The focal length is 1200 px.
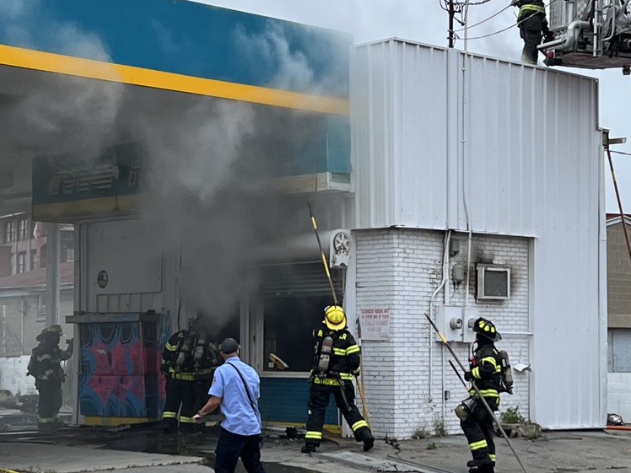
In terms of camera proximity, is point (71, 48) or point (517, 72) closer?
point (71, 48)

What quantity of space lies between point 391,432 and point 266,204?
3.82 meters

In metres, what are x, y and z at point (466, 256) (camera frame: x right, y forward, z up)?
(2.09, 16.51, -0.28)

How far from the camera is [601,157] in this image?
1843 cm

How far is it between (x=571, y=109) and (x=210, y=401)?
9.65 meters

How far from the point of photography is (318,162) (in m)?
16.0

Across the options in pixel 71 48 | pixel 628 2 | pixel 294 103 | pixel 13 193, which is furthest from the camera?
pixel 13 193

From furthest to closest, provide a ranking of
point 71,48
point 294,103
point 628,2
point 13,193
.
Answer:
point 13,193 > point 628,2 > point 294,103 > point 71,48

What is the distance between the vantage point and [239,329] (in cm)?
1813

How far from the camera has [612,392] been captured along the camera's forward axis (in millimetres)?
21420

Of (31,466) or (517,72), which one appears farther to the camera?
(517,72)

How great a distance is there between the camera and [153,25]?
13436 millimetres

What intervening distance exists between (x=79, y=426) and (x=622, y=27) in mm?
10790

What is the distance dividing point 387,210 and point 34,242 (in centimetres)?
5315

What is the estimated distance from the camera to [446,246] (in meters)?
16.3

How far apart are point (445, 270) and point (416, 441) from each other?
7.70ft

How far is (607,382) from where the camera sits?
20575 millimetres

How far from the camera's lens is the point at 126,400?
19326mm

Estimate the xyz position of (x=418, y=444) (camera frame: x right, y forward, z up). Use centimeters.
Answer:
(133, 1537, -268)

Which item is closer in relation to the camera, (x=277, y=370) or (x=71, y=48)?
(x=71, y=48)

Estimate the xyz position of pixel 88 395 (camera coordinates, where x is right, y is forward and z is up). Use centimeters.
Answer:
(-379, 1988, -264)

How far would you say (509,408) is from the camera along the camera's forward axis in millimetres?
16859

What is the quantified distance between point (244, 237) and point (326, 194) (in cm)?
199
